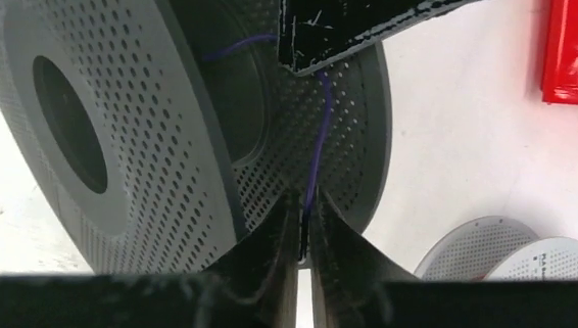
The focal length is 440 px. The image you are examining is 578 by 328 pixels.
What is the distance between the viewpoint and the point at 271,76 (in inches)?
7.53

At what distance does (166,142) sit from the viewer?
0.371 ft

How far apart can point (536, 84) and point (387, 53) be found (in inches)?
6.66

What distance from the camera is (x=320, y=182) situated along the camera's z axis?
0.186m

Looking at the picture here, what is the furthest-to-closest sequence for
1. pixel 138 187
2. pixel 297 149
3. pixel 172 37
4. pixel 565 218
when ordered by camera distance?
1. pixel 565 218
2. pixel 297 149
3. pixel 138 187
4. pixel 172 37

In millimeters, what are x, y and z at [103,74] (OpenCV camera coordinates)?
(-50, -24, 120)

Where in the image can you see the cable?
(320, 138)

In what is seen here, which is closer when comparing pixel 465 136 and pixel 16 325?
pixel 16 325

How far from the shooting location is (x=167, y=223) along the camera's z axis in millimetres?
132

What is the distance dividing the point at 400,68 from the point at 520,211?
19.6cm

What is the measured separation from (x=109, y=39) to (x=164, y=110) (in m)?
0.023

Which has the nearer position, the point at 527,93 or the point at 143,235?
the point at 143,235

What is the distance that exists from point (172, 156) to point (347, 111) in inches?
3.18

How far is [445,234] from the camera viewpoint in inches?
15.37

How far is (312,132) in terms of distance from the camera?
7.22 inches

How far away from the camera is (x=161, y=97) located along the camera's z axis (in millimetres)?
106

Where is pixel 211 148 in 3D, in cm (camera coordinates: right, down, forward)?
(-1.8, -0.4, 10.2)

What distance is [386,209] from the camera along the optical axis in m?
0.363
